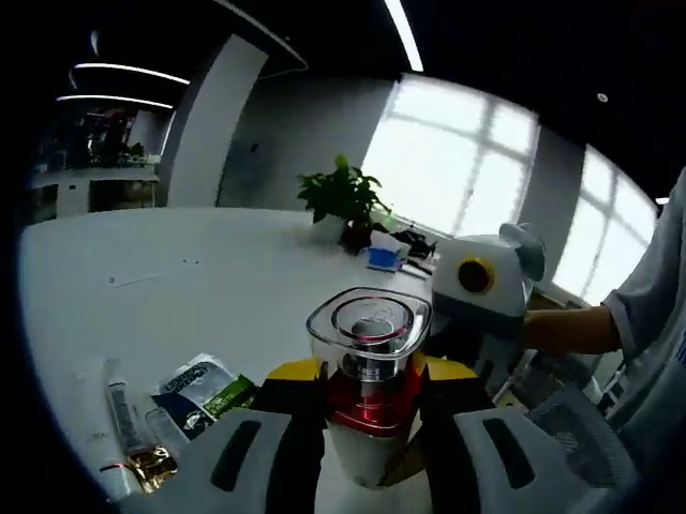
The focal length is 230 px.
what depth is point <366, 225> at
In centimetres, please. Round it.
The camera is 99 centimetres from point <366, 225>.
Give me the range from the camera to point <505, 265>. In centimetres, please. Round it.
13 centimetres from the camera.
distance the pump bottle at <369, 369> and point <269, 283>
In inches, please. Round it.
It comes to 17 inches.
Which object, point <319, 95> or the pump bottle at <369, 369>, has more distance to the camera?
Farther: point <319, 95>
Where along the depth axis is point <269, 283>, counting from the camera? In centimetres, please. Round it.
Close to 47 centimetres.
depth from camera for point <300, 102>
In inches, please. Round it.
I'd estimate 90 inches.
